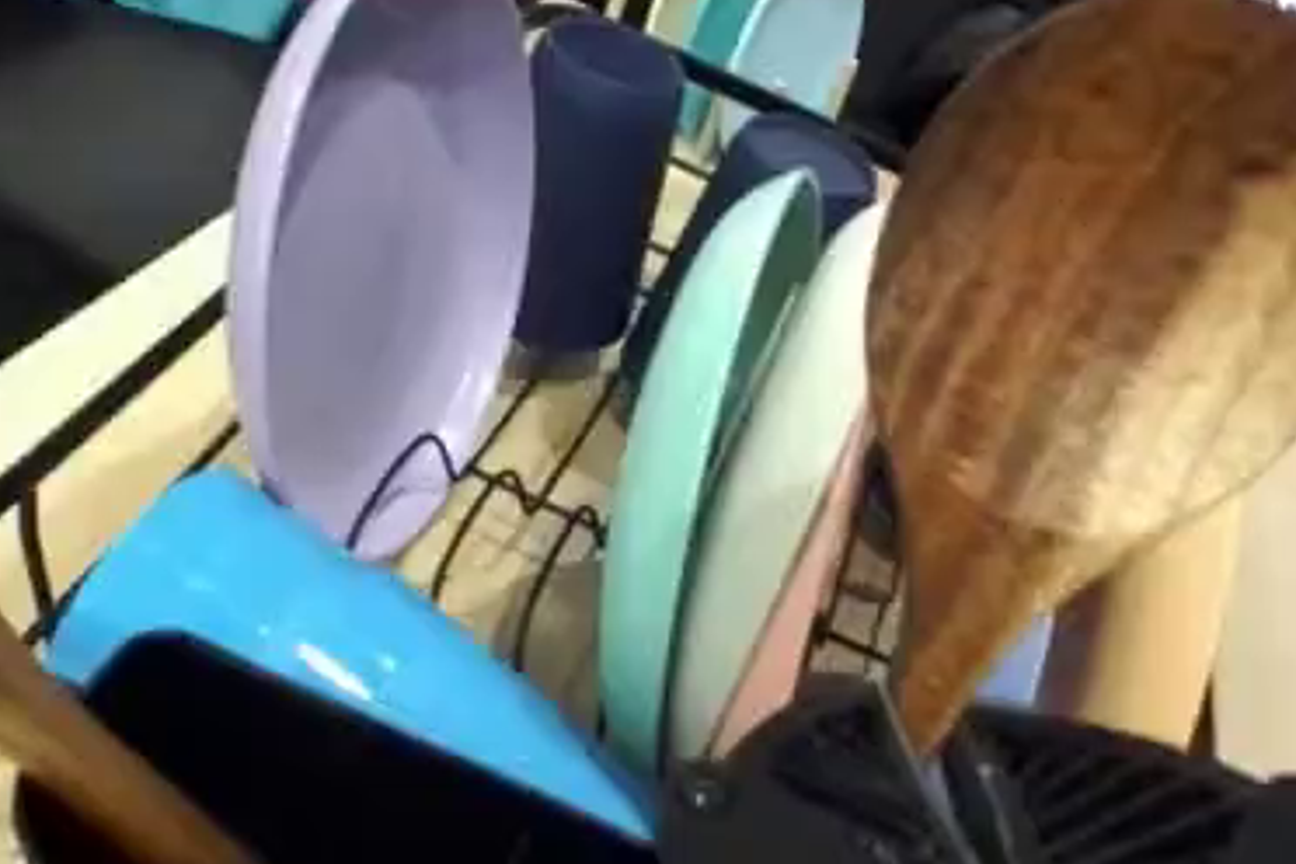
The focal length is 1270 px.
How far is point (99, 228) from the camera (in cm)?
114.8
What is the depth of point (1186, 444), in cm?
19.1
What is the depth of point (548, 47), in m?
0.433
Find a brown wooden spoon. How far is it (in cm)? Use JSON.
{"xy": [1113, 308], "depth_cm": 19.0}
